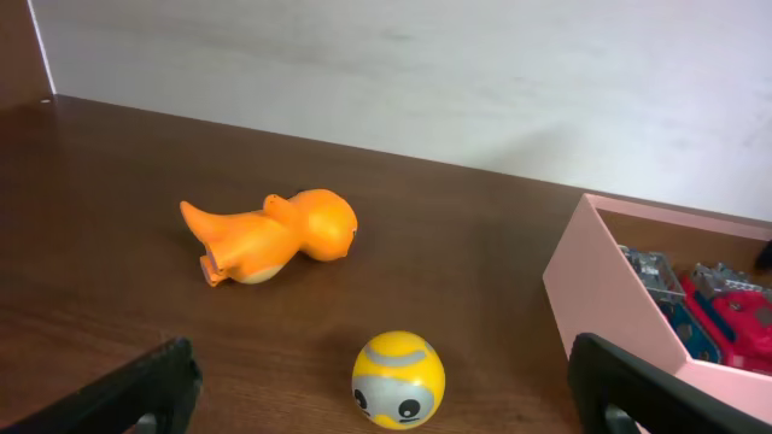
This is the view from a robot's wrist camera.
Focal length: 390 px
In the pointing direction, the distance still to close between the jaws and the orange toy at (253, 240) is 0.196 m.
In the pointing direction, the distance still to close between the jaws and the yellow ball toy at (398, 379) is 0.091 m.
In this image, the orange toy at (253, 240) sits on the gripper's left.
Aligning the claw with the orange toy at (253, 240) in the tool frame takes 0.105 m to the left and 0.078 m down.
